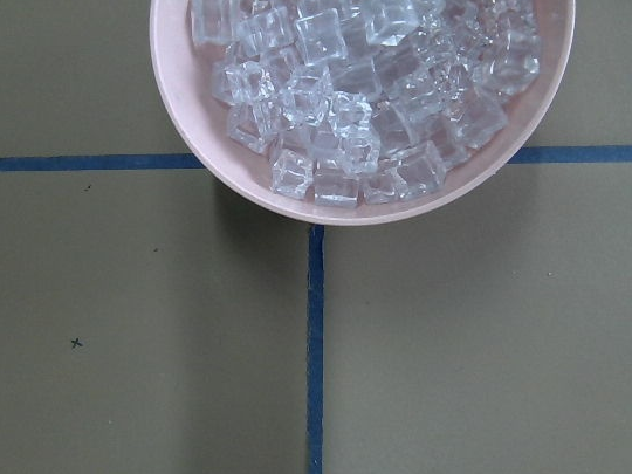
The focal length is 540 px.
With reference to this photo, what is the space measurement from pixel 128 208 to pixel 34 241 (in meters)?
0.07

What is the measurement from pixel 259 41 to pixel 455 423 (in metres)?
0.26

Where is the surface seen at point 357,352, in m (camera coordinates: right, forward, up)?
(0.027, 0.354, -0.076)

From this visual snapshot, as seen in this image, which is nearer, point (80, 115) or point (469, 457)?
point (469, 457)

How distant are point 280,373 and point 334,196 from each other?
0.431ft

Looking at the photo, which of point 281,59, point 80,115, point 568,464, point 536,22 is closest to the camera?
point 536,22

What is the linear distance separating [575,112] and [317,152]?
0.17 m

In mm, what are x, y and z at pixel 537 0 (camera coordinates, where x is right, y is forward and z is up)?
(112, 274, 120)

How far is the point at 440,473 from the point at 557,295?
0.444ft

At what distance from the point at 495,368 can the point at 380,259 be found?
100 millimetres

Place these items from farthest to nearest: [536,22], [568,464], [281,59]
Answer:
1. [568,464]
2. [281,59]
3. [536,22]

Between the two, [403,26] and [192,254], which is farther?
[192,254]

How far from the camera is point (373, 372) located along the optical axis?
352mm

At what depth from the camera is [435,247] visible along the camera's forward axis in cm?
35.0

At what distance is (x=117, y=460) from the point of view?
371 mm

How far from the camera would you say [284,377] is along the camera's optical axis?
359mm

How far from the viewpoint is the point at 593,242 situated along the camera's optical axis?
33.8 centimetres

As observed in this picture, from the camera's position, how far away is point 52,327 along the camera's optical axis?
38.1 cm

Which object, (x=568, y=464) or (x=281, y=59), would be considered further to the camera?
(x=568, y=464)

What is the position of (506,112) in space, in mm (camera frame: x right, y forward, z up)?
(100, 285, 65)

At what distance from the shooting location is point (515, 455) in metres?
0.34

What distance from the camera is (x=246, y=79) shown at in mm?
309

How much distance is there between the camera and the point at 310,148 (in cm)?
30.2
